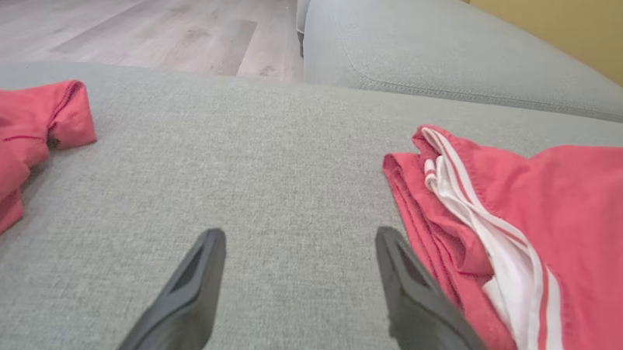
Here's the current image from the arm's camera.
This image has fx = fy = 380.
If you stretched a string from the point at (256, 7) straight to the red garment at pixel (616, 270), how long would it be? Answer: ~268.3 centimetres
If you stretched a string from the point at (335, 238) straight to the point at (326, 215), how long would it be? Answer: ~1.8 centimetres
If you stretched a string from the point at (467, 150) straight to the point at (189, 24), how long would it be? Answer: ~206.4 centimetres
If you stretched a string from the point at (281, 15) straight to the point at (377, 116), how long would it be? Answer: ~237.1 centimetres
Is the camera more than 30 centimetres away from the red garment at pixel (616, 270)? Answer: Nope
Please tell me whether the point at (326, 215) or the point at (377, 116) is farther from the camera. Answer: The point at (377, 116)
